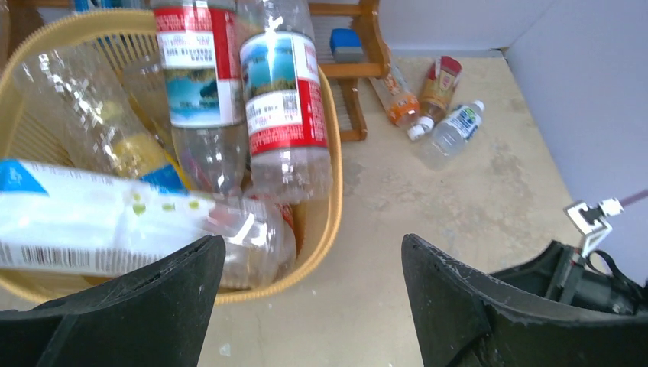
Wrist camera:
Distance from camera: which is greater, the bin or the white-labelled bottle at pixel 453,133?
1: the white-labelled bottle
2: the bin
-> 1
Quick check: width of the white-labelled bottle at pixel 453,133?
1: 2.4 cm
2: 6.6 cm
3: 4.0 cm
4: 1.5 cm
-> 2
